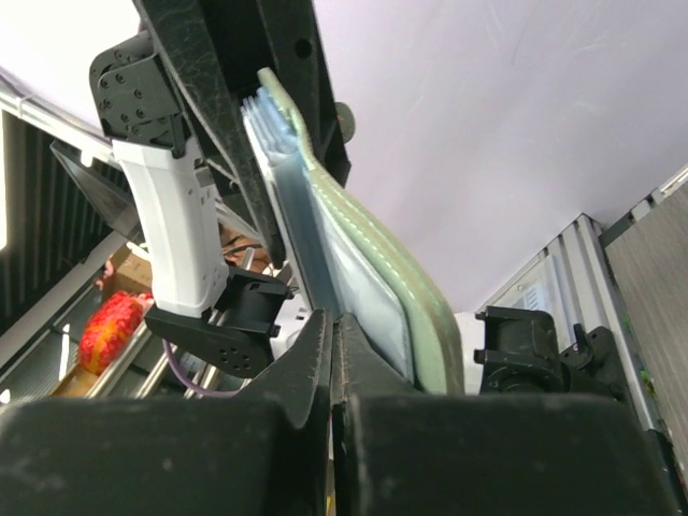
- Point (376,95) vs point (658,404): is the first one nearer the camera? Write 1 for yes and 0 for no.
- 0
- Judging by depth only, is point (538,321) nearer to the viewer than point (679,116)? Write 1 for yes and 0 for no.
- 1
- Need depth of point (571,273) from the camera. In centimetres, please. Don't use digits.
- sixty-one centimetres
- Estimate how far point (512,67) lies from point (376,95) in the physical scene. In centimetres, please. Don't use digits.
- seventeen centimetres
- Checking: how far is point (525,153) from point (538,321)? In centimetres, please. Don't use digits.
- twenty-nine centimetres
